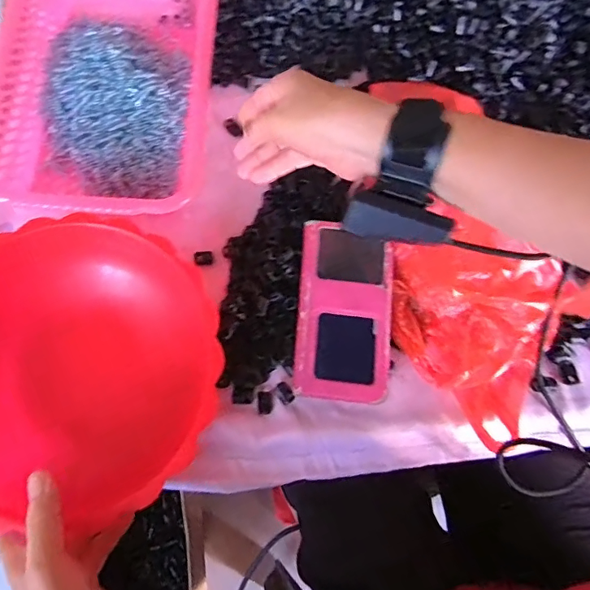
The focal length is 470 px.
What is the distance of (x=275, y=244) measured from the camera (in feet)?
1.478

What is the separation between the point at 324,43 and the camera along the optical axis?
0.540 meters

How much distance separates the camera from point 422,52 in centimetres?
53.7

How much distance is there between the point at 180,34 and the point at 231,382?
0.414 metres

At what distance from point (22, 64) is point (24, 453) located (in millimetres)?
392

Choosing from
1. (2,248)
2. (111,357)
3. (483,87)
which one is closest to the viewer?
(2,248)

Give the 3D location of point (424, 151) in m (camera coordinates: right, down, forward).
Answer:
(0.077, -0.087, 0.290)

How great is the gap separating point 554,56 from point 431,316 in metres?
0.341

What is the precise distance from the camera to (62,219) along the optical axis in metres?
0.392

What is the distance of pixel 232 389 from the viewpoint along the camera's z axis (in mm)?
438

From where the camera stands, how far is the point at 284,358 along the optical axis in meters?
0.444

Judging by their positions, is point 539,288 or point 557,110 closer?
point 539,288

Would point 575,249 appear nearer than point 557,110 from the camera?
Yes

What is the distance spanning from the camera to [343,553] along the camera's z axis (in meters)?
0.551

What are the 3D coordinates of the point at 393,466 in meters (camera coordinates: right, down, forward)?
(0.089, 0.159, 0.467)

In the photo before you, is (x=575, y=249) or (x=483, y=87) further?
(x=483, y=87)

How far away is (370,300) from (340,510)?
278mm

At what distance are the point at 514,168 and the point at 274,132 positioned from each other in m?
0.155

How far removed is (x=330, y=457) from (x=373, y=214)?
0.239 meters

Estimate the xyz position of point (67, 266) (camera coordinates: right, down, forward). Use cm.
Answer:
(-21.0, -2.6, 40.9)

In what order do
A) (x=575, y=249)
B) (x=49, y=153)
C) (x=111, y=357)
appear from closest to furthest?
(x=575, y=249)
(x=111, y=357)
(x=49, y=153)

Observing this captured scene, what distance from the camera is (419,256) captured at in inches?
17.41

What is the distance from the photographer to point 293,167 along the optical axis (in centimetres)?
39.5
